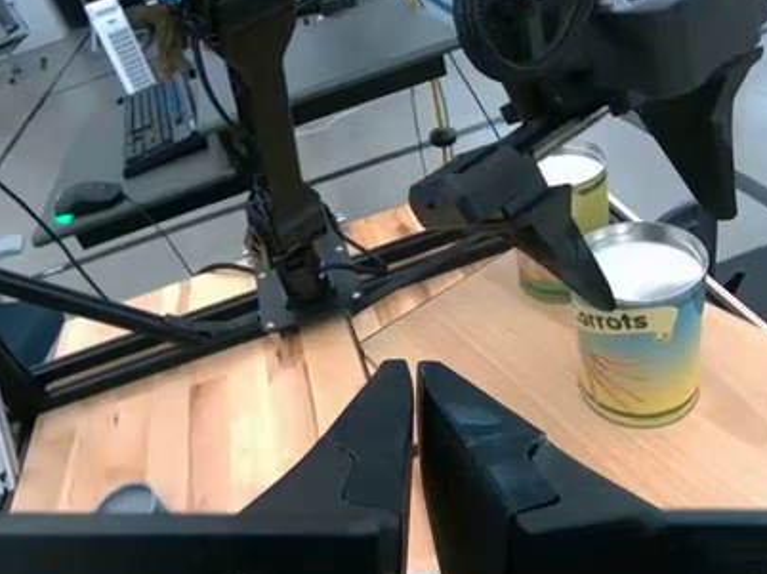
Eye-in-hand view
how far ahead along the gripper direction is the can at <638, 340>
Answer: Roughly 19.1 cm
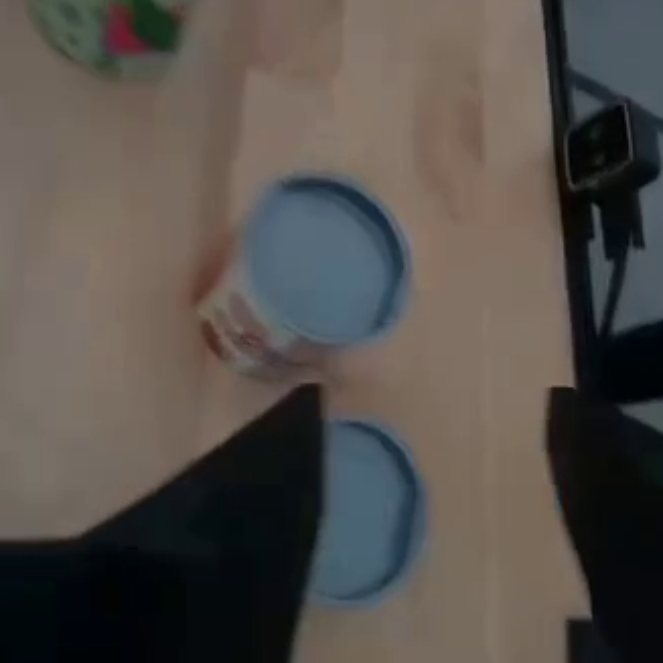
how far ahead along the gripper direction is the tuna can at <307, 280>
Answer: Roughly 12.2 cm
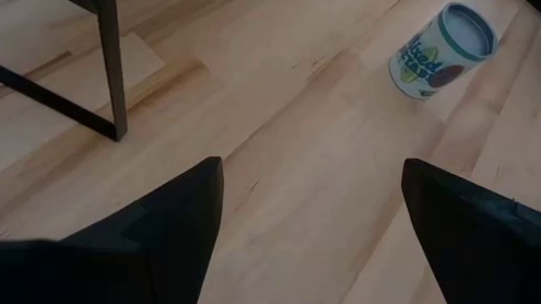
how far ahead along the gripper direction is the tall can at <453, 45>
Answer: Roughly 22.7 cm
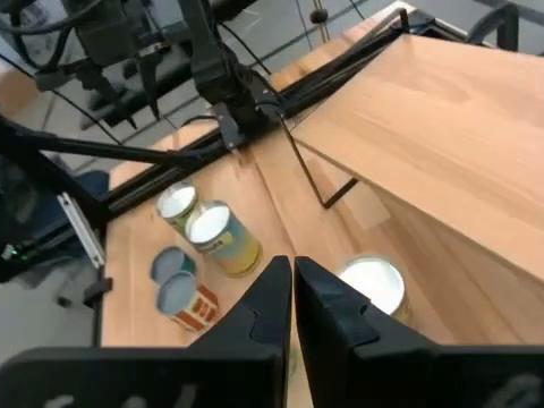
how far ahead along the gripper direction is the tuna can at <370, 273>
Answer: Roughly 20.3 cm
